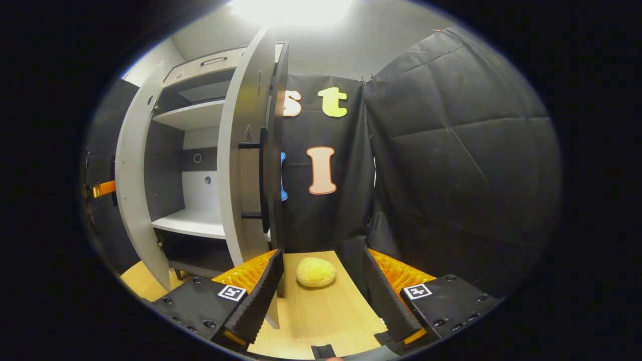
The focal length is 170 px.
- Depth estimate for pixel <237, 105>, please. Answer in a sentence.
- From the look of it, pixel <237, 105> is 13.2 cm from the camera.
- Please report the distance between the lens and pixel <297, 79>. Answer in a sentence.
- The picture puts pixel <297, 79> at a depth of 89.2 cm.
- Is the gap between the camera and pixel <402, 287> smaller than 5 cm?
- nope
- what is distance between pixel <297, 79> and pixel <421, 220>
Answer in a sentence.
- The distance of pixel <297, 79> from pixel <421, 220> is about 119.3 cm.
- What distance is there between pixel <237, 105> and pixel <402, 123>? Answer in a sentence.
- The segment joining pixel <237, 105> and pixel <402, 123> has a length of 69.0 cm.
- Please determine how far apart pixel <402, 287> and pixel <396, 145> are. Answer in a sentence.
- The segment joining pixel <402, 287> and pixel <396, 145> has a length of 73.0 cm.
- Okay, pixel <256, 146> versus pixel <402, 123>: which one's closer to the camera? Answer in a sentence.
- In the depth comparison of pixel <256, 146> and pixel <402, 123>, the closer one is pixel <256, 146>.
